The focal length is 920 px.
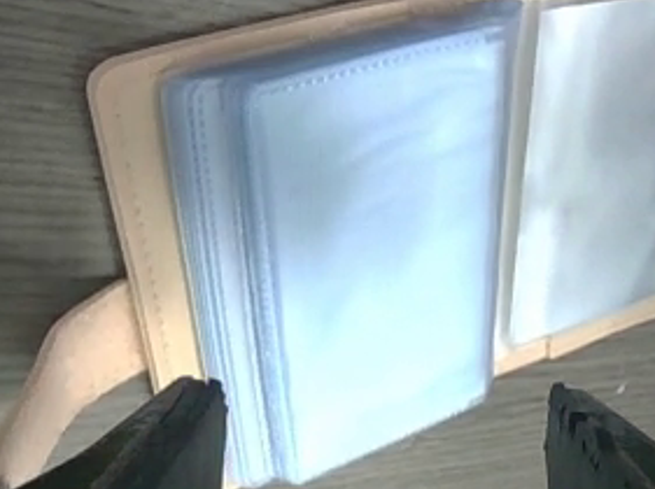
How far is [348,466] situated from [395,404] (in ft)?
0.111

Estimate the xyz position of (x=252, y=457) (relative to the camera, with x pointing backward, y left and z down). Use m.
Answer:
(-0.195, 0.016, 0.045)

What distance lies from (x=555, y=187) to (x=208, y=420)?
0.349 ft

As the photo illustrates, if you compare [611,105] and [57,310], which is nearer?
[57,310]

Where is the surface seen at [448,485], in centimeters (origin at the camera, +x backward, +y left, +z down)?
(-25.3, -3.4, 6.8)

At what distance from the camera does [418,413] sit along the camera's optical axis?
20.8 centimetres

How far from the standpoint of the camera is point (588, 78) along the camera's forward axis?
0.638 ft

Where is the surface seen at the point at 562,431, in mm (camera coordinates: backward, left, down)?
(-127, -33, 27)

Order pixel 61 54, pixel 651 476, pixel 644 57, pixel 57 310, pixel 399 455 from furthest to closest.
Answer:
pixel 399 455
pixel 644 57
pixel 57 310
pixel 61 54
pixel 651 476

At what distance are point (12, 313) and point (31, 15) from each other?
5.2cm

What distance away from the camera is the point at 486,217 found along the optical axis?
7.50 inches

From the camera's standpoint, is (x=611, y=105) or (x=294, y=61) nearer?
(x=294, y=61)

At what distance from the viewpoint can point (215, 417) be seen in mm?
142

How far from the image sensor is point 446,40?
0.549 ft

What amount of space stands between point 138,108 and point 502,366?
121 mm

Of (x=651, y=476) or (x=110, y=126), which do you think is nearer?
(x=651, y=476)

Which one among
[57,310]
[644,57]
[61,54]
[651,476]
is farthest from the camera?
[644,57]

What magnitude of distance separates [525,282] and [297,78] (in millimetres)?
89

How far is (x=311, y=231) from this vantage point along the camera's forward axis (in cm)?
17.0

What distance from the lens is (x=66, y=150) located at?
0.154 meters

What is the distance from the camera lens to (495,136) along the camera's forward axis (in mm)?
183

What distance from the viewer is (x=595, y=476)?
10.7 cm
